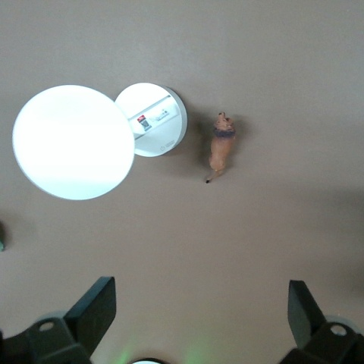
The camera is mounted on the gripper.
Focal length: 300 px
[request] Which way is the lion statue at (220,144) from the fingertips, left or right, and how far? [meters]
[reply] Right by 0.009 m
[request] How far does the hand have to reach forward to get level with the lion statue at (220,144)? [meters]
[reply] About 0.288 m
